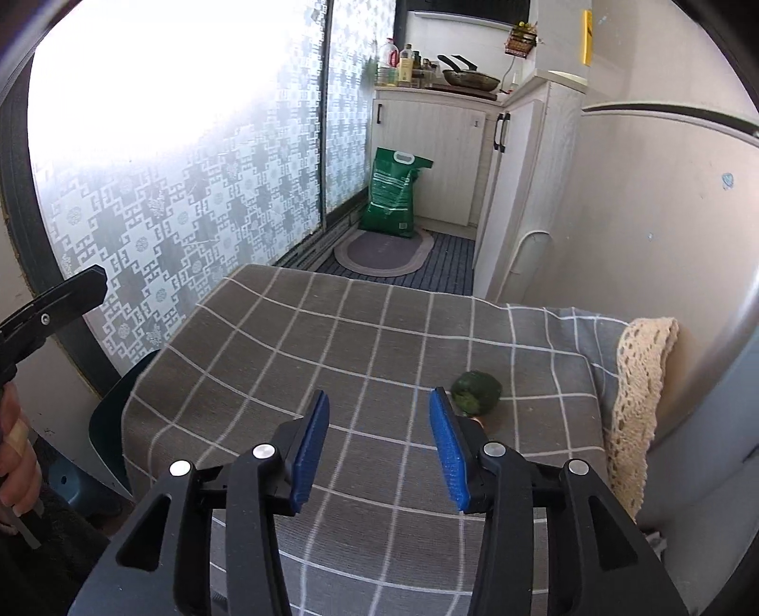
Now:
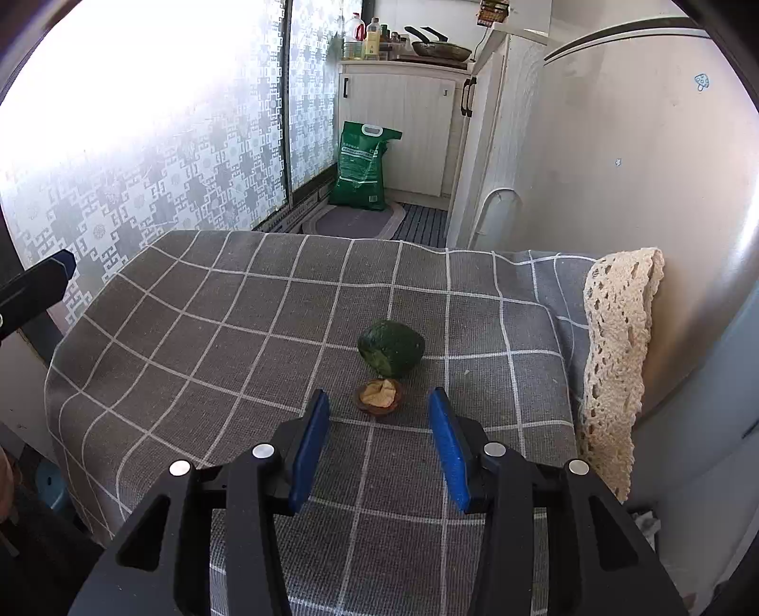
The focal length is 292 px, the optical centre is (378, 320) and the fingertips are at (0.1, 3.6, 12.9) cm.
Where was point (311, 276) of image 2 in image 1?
[399, 325]
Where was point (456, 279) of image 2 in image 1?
[518, 333]
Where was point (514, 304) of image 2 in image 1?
[562, 355]
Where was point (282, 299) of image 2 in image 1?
[375, 345]
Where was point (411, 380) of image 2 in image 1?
[490, 416]
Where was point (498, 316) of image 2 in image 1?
[550, 365]
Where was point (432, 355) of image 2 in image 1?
[504, 396]
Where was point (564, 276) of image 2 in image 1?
[602, 334]
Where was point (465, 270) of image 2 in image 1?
[524, 325]
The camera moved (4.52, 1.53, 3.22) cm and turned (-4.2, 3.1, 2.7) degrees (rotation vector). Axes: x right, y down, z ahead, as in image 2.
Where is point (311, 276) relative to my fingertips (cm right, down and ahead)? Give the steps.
Same point in image 1: (399, 325)
Lens distortion: small
Corrected for the turn = (399, 325) rotated by (4.2, -3.1, -2.7) degrees = (383, 303)
Shift in x = 383 - 311 = 72 px
Pixels from centre = 383 - 378 = 5 px
Depth = (focal length * move right - pixels from centre * move ahead) / shift = (292 * 4.52 - 5 * 3.22) / 72 = (1319.84 - 16.1) / 72 = 1303.74 / 72 = 18.1 cm
Right of the camera: about -4.3 cm
Down from the camera: about -2.8 cm
From the fingertips = (right, down, depth) - fingertips = (-4.3, -2.8, 18.1) - (0.1, 3.6, 12.9) = (-4.4, -6.4, 5.2) cm
Is that point where the fingertips would close? no
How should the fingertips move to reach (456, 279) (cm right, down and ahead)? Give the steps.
Same point in image 1: (518, 333)
Lens distortion: too large to triangulate
Depth by eye: about 17.0 cm
Right of the camera = (x - centre x) * depth / focal length = (456 - 378) * 17.0 / 292 = 4.5 cm
Down from the camera = (y - centre y) * depth / focal length = (279 - 320) * 17.0 / 292 = -2.4 cm
From the fingertips = (right, down, depth) - fingertips = (4.5, -2.4, 17.0) - (0.1, 3.6, 12.9) = (4.4, -6.0, 4.1) cm
Is that point where the fingertips would close? no
